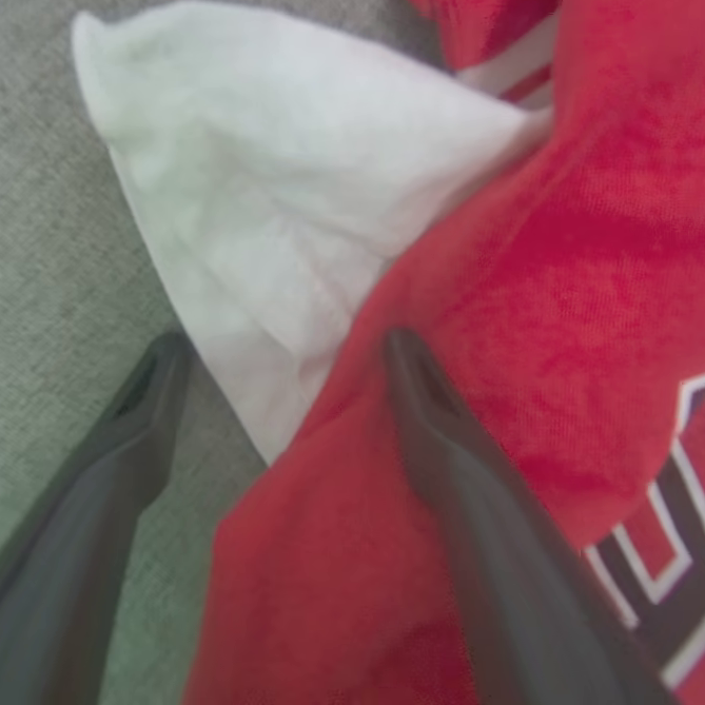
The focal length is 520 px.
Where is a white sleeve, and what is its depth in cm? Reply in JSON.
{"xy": [269, 190], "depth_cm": 9.1}
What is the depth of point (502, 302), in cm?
8.9
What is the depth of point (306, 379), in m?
0.096
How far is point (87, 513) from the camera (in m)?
0.067
